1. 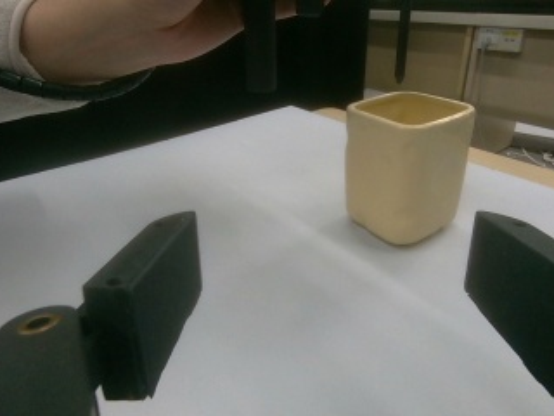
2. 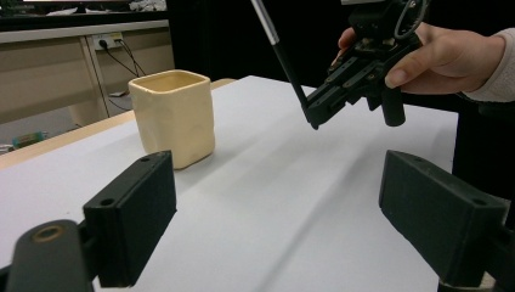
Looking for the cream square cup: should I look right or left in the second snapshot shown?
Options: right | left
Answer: left
